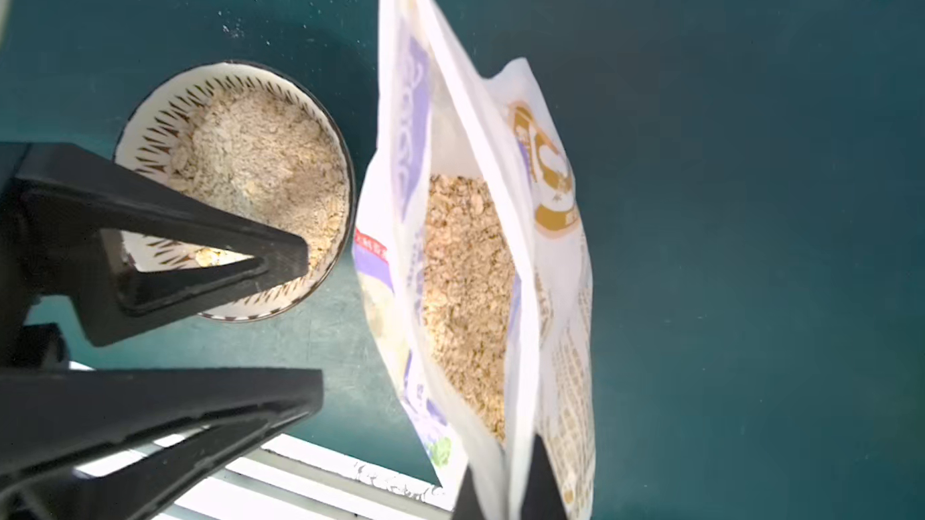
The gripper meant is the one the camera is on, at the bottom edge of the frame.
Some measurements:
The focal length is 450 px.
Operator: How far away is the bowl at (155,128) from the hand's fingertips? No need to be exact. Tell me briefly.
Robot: Estimated at 9 inches.
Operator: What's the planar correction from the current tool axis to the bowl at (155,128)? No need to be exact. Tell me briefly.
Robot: Shift 6 inches to the left and 1 inch up.
